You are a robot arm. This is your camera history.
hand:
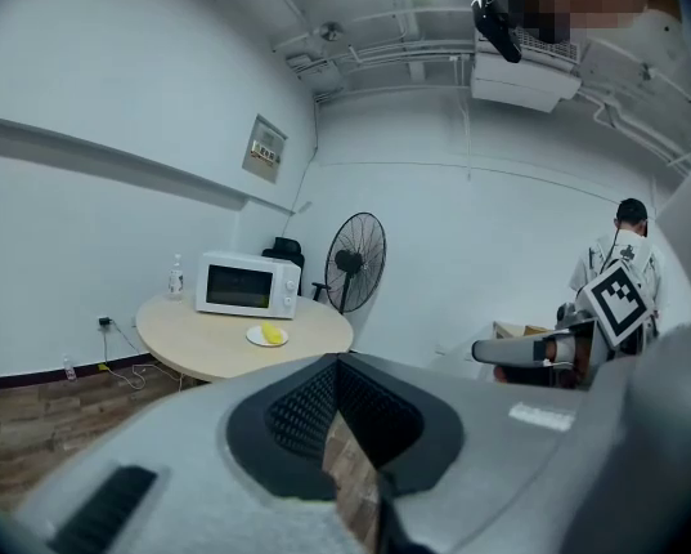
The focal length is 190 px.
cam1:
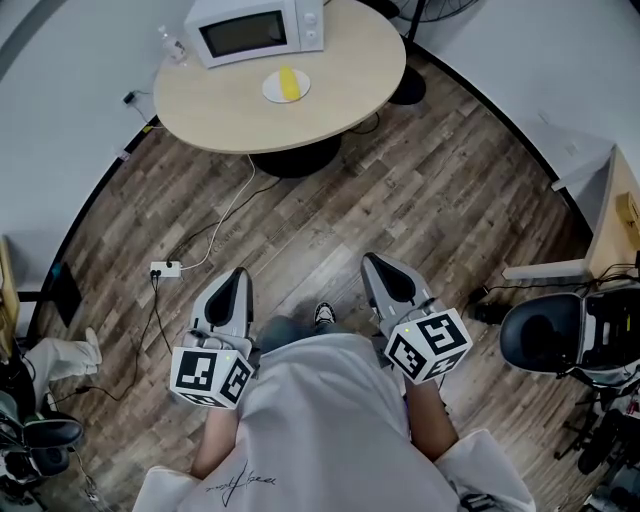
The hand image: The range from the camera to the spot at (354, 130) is 1.91 m.
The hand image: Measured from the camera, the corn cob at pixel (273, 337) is 0.64 m away.
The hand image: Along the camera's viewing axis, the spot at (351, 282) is 1.60 m out.
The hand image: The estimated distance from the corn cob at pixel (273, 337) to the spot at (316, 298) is 1.45 m.
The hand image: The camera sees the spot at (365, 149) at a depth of 1.89 m.
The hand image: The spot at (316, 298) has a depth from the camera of 2.09 m.
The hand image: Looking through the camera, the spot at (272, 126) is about 1.51 m away.
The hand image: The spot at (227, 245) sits 1.59 m from the camera.
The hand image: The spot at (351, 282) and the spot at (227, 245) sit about 1.19 m from each other.
